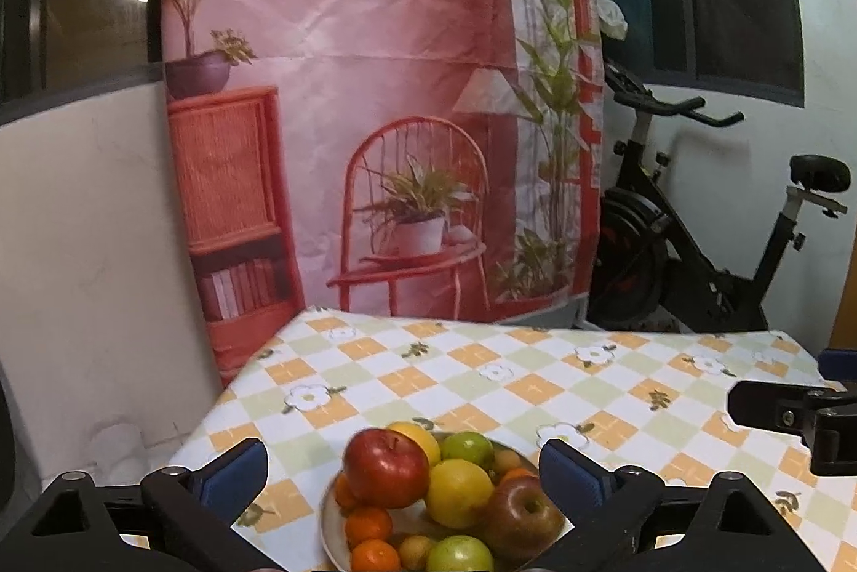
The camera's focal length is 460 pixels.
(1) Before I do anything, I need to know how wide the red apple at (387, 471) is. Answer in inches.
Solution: 2.5 inches
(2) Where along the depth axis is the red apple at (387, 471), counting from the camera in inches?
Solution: 12.9 inches
